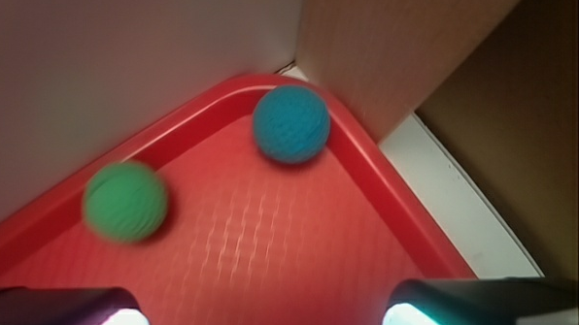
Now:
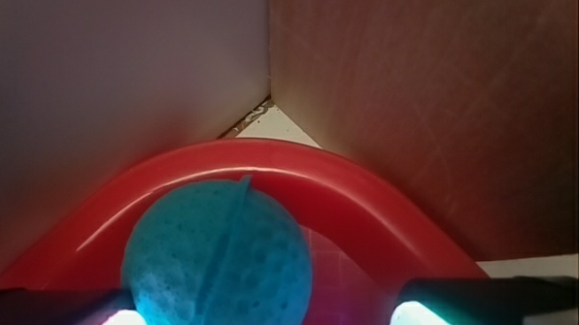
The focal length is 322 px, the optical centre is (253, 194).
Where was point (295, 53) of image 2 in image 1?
[308, 41]
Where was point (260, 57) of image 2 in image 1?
[293, 40]
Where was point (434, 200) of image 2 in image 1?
[358, 111]
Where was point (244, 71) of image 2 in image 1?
[284, 45]
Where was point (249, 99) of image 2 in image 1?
[280, 61]
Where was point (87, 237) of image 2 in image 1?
[205, 108]
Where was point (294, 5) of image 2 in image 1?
[310, 21]
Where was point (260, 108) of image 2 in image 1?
[287, 67]
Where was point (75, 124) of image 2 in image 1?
[218, 55]
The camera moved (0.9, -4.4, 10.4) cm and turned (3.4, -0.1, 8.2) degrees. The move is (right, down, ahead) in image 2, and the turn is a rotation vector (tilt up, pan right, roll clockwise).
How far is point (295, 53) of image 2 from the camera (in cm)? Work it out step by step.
Same point in image 1: (308, 41)
Lens distortion: small
With the camera's turn undone = (308, 41) rotated by (-3.4, 0.1, -8.2) degrees = (287, 58)
Disparity in x = 287 − 295 = -8 px, too small to triangulate
Estimated depth ≈ 7.6 cm
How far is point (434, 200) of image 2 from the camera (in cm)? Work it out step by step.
Same point in image 1: (358, 111)
Lens distortion: small
With the camera's turn undone = (358, 111) rotated by (-3.4, 0.1, -8.2) degrees = (346, 117)
Disparity in x = 346 − 434 = -88 px
Pixels from centre = 346 − 253 = 93 px
Depth = (focal length × move right − pixels from centre × move ahead) / disparity = (322 × 0.9 − 93 × 10.4) / (-88) = (289.8 − 967.2) / (-88) = -677.4 / (-88) = 7.7 cm
